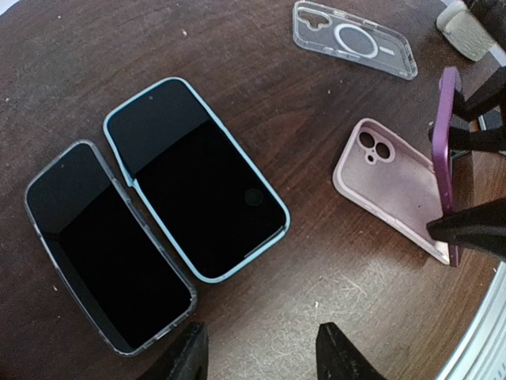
- Left or right: which way does the blue case seen at (x=198, y=178) travel to reach the pink case seen at (x=391, y=186) in this shot?
- Right.
- Based on the image, is the blue case seen at (x=198, y=178) less than 5.2 cm across?
- No.
- To put the blue case seen at (x=198, y=178) where the phone is, should it go right or left in the photo?
- Right.
- Judging by depth from the camera, is the phone closer or farther than the blue case seen at (x=198, y=178)?
- Closer.
